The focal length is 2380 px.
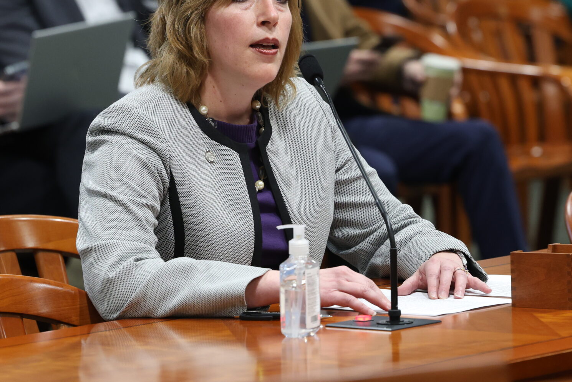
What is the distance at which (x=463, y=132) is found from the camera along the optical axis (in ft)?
22.4

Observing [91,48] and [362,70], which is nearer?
[91,48]

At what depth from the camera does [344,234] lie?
4.17 metres

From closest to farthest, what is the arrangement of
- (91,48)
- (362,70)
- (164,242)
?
(164,242) < (91,48) < (362,70)

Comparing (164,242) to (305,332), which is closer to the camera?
(305,332)

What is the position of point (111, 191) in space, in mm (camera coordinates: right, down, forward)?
(-258, 0, 3538)

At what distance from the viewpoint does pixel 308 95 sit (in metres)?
4.28

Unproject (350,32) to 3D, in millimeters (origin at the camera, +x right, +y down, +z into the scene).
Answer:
(207, -506, 7597)

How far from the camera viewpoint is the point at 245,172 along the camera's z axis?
3.83 m

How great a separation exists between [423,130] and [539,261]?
357cm

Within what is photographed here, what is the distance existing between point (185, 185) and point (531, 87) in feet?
13.6

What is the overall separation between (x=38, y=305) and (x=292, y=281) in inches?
22.9

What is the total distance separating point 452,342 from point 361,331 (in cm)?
20

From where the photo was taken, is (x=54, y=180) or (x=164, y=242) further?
(x=54, y=180)

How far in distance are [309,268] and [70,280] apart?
473 centimetres

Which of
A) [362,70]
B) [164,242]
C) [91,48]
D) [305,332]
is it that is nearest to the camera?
[305,332]

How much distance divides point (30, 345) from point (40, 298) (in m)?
0.37

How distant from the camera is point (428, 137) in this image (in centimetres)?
688

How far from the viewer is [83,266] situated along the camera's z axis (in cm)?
350

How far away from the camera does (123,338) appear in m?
3.18

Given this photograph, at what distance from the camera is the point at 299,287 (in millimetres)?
3081

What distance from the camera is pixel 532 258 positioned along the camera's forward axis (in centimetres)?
337

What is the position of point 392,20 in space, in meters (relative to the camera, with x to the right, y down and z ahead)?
(0.37, -0.59, 8.24)
